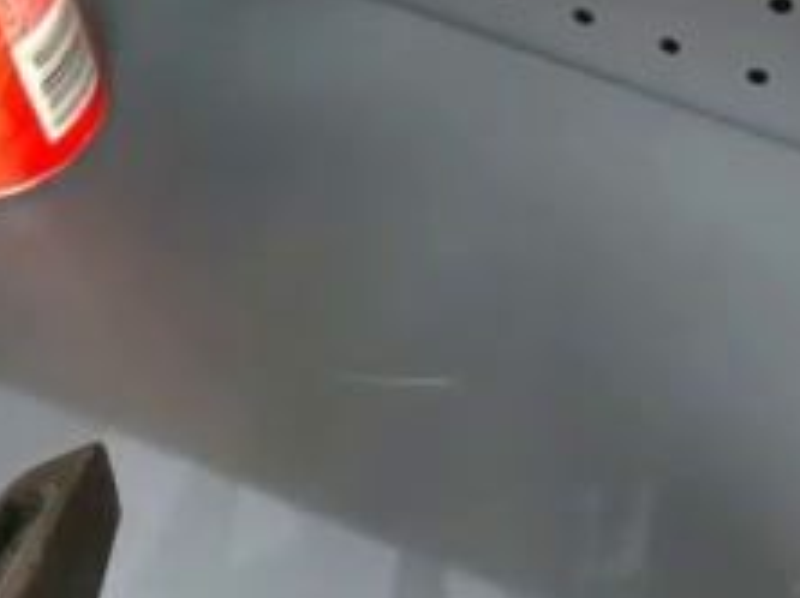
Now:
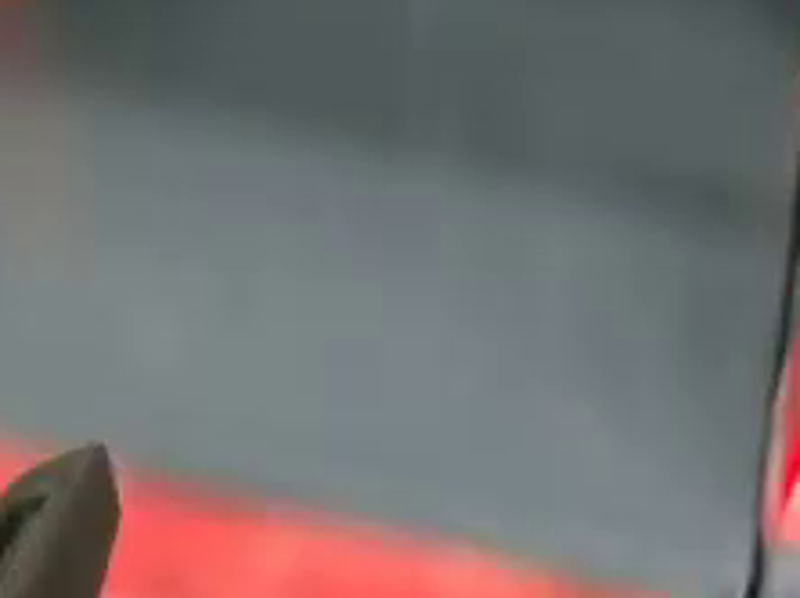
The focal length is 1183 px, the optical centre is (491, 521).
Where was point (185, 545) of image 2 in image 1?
out of view
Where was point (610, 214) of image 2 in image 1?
out of view
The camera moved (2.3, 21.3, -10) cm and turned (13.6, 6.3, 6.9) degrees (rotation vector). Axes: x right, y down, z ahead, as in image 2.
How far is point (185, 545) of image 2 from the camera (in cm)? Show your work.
In image 1: out of view, so can't triangulate
Depth ≈ 28.5 cm
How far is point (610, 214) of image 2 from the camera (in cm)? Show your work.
In image 1: out of view, so can't triangulate
Depth ≈ 36.3 cm
